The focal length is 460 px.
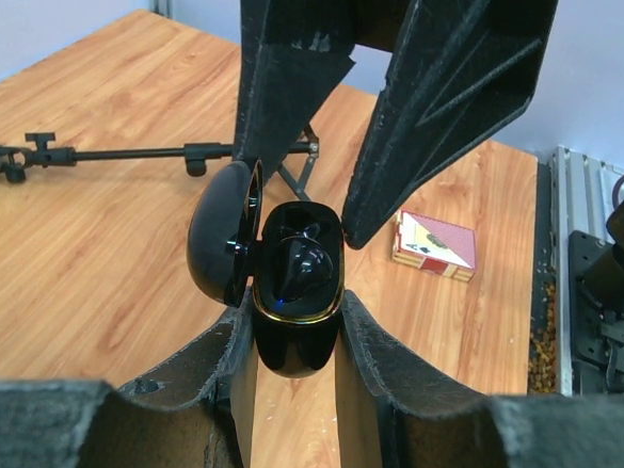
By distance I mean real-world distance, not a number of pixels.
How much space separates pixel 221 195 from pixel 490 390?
39.7cm

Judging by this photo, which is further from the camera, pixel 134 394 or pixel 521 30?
pixel 521 30

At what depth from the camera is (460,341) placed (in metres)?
0.458

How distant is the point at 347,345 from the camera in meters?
0.102

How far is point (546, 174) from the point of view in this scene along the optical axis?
28.52 inches

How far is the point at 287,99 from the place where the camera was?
15.3 cm

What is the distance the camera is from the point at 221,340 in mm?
99

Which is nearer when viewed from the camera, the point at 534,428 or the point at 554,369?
the point at 534,428

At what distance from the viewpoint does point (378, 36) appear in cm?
17.2

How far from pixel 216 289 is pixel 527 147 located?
788 millimetres

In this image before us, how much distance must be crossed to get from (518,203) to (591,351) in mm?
227

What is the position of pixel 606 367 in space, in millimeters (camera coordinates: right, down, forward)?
(299, 136, 467)

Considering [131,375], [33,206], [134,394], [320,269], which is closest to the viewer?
[134,394]

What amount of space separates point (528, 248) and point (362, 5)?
1.604 feet

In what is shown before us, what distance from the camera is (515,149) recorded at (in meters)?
0.724

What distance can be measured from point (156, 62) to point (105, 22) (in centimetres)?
13.2

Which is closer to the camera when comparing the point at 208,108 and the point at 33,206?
the point at 33,206

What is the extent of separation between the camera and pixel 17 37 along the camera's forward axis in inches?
23.21

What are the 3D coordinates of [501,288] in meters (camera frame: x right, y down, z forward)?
(0.213, 0.061, 0.518)

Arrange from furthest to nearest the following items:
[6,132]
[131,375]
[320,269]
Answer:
[6,132] > [131,375] > [320,269]

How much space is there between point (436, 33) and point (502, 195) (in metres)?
0.574

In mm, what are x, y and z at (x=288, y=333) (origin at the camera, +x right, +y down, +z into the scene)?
(-6, 24, 109)

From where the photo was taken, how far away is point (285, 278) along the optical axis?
0.110m
